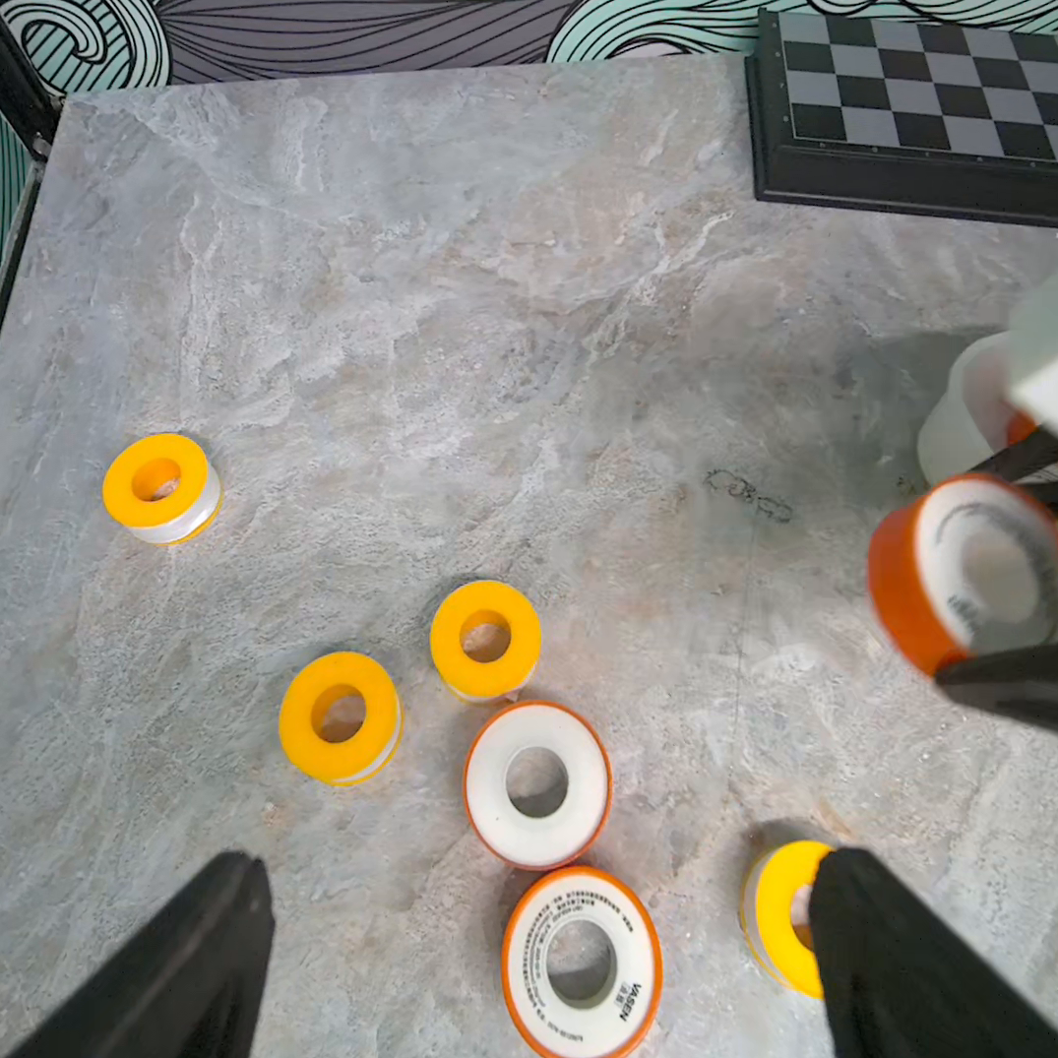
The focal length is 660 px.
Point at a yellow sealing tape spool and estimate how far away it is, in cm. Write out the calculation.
Position in the image: (340, 677)
Opposite edges: (287, 690), (397, 745)
Size in pixels = √((397 - 287)² + (745 - 690)²) = 123 px
Real size ≈ 6.3 cm
Distance = focal length × real size / size in pixels = 660 × 6.3 / 123 = 33.8 cm
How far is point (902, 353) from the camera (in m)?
0.465
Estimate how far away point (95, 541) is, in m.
0.402
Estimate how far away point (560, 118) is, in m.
0.580
